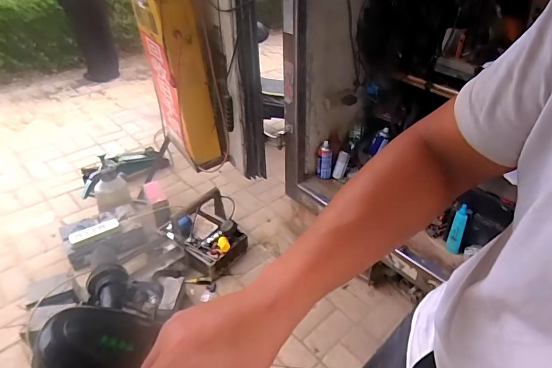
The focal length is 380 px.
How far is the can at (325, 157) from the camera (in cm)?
162.1
